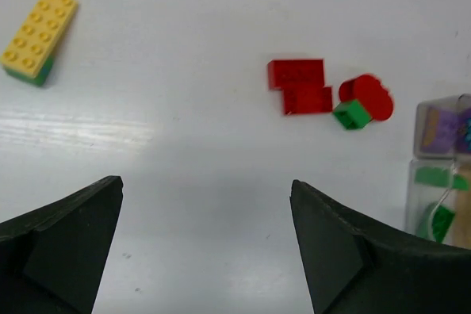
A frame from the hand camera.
In the camera image, which side of the green cube at pixel [352, 116], right or left, is the one farther from the gripper?

right

If the image were flipped only top to bottom, which side of the purple lego at pixel [440, 132] would the green lego at pixel [38, 80] be on, left or right?

left

Which word, left or right, makes 'the yellow lego at pixel [29, 49] is not to the ___ of the gripper' false from the camera's view?

left

If the photo is rotated 180 degrees, on which side of the purple lego at pixel [440, 132] does the yellow lego at pixel [29, 49] appear, right or left?

right

If only the right half of the picture were kept, would the green lego at pixel [38, 80] be cropped out?

yes

Which side edge of the frame is the green cube at pixel [352, 116] farthest from: right or left?

left

